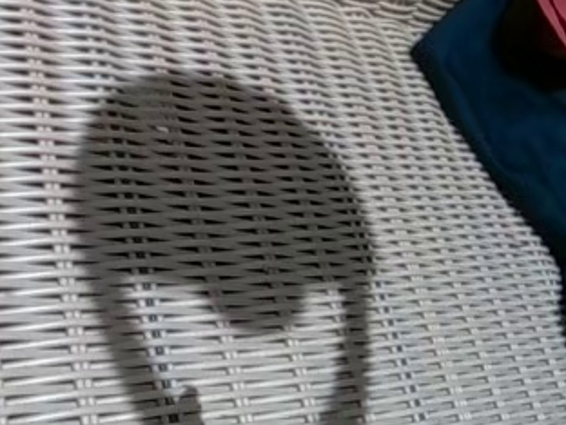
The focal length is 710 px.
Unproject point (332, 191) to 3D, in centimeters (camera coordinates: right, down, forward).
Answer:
(2.0, -0.9, 29.5)

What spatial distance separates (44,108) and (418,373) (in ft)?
0.546

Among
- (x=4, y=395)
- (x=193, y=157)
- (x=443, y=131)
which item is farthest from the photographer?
(x=443, y=131)

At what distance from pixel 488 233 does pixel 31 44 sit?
21.8 cm

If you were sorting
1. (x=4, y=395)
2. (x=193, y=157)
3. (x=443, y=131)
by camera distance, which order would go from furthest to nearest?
(x=443, y=131), (x=193, y=157), (x=4, y=395)

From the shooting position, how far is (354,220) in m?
0.295

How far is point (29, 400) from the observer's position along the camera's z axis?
0.616 feet

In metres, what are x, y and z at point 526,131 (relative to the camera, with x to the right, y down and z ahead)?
(0.123, -0.042, 0.379)

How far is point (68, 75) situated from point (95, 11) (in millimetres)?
33

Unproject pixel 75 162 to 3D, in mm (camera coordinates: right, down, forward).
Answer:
(-68, -16, 229)

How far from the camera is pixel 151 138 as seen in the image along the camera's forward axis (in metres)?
0.251

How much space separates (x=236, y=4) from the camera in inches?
12.28

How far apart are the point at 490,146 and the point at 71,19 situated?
21.9 centimetres

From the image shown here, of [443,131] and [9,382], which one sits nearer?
[9,382]

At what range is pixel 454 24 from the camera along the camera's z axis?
0.381 meters

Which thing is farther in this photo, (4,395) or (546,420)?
(546,420)

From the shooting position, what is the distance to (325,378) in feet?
0.819

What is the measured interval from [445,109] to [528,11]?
69 mm

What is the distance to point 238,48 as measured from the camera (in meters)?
0.300

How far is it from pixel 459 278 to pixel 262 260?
0.333ft

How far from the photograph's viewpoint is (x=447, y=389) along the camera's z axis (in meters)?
0.280

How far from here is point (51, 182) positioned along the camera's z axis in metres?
0.220

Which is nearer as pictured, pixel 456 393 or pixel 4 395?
pixel 4 395
